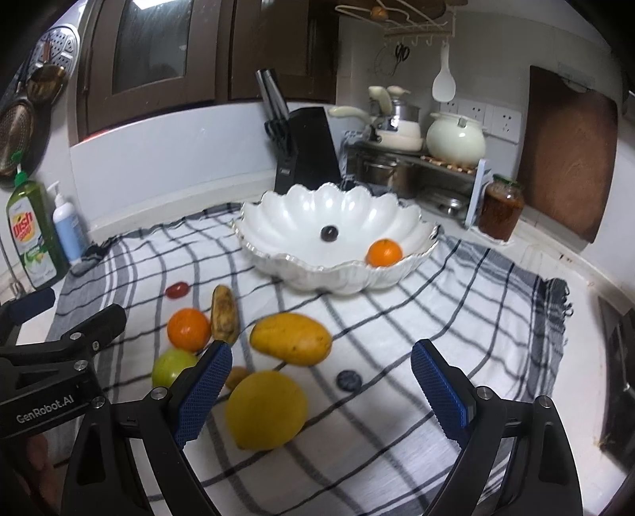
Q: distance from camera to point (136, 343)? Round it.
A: The depth is 0.21m.
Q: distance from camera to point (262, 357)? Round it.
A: The depth is 0.22m.
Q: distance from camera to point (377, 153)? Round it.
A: The depth is 0.58m.
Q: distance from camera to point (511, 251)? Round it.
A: The depth is 0.43m.
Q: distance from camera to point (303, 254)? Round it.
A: The depth is 0.36m.
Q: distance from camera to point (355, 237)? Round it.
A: The depth is 0.41m.
